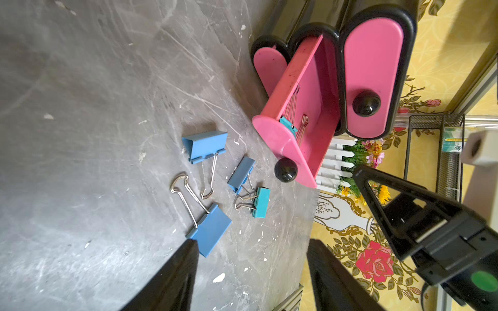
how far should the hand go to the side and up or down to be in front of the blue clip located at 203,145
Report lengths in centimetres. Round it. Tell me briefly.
5 centimetres left and 1 centimetre up, roughly.
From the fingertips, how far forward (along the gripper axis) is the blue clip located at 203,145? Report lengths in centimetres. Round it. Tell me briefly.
11 centimetres along the approach axis.
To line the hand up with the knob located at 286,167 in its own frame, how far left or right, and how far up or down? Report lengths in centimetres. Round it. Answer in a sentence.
You'd move 5 centimetres right and 3 centimetres down.
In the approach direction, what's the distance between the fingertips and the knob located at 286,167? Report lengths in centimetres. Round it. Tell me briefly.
About 12 centimetres, forward only.
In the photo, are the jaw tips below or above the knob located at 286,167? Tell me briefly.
In the photo, the jaw tips are below the knob located at 286,167.
